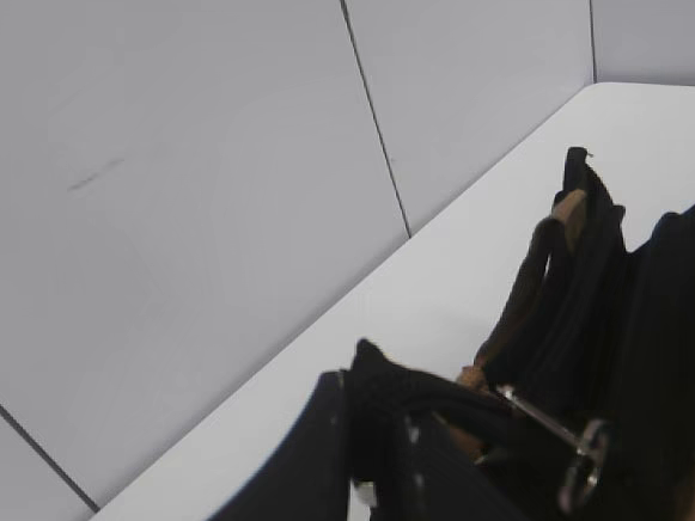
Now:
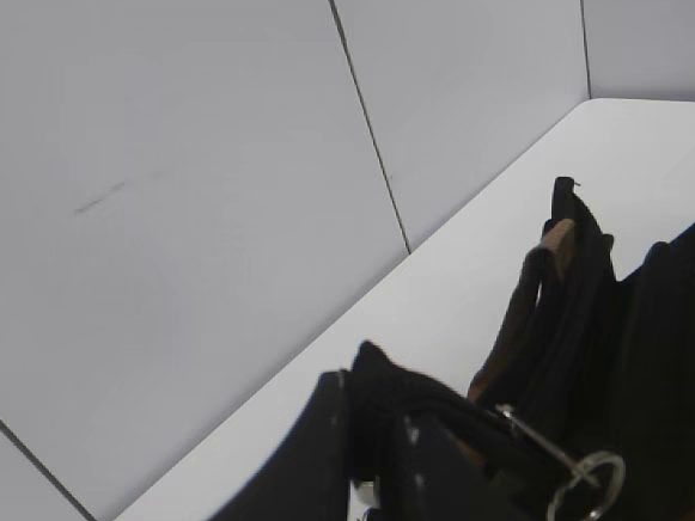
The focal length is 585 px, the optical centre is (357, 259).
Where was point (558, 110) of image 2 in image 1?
[561, 93]
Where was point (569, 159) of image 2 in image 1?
[576, 138]
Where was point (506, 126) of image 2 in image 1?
[510, 108]
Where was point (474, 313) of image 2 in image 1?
[476, 296]
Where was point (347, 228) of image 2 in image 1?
[348, 209]
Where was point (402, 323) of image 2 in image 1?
[403, 305]
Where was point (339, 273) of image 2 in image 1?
[339, 254]
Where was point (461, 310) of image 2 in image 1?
[463, 293]
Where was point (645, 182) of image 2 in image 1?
[650, 166]
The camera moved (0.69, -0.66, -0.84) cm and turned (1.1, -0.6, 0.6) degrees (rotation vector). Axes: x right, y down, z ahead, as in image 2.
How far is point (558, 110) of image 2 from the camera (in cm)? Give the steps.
Same point in image 1: (561, 93)
Lens distortion: small
Without the rotation = (561, 93) rotated by (-1.1, 0.6, -0.6) degrees = (565, 102)
Parallax in y = 102 - 110 = -8 px, too small to triangulate
Depth by eye ≈ 72.7 cm
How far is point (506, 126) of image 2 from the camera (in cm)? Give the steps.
Same point in image 1: (510, 108)
Lens distortion: small
Without the rotation = (510, 108) rotated by (-1.1, 0.6, -0.6) degrees = (514, 118)
Parallax in x = 514 - 506 = 8 px, too small to triangulate
Depth by eye ≈ 67.2 cm
